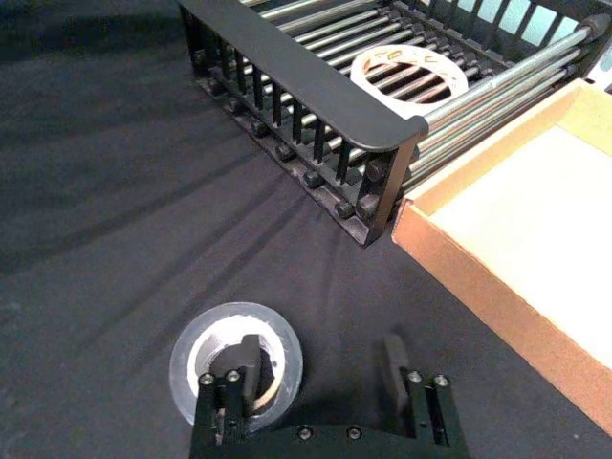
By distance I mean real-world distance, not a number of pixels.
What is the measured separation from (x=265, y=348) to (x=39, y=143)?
241 millimetres

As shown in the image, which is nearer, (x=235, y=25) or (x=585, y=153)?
(x=235, y=25)

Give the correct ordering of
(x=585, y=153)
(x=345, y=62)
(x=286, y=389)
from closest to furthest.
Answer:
(x=286, y=389)
(x=585, y=153)
(x=345, y=62)

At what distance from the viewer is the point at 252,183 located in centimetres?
26.5

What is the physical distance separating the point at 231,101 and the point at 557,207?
0.255 metres

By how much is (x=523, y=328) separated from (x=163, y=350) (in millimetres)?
184

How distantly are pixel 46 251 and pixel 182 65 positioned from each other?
21.1cm

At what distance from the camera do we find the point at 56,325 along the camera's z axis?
0.659ft

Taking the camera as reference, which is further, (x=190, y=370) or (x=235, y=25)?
(x=235, y=25)

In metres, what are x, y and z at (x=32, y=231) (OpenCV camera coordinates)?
(-0.174, -0.002, 0.235)

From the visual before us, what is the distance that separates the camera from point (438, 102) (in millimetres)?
296

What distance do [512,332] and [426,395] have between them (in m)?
0.074

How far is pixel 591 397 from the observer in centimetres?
17.5

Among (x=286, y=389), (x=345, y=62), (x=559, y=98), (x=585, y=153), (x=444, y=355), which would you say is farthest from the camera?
(x=345, y=62)

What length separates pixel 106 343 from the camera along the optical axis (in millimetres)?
196

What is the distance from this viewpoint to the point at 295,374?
0.549 ft

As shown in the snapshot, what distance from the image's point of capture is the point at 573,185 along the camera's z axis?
274 millimetres

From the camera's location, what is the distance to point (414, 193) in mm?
210

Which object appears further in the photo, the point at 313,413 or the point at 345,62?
the point at 345,62

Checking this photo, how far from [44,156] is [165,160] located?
0.089m

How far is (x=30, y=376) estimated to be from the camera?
18.5 cm

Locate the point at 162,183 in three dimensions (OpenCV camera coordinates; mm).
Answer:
(-102, -36, 262)

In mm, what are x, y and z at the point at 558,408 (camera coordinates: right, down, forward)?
(124, 86, 185)
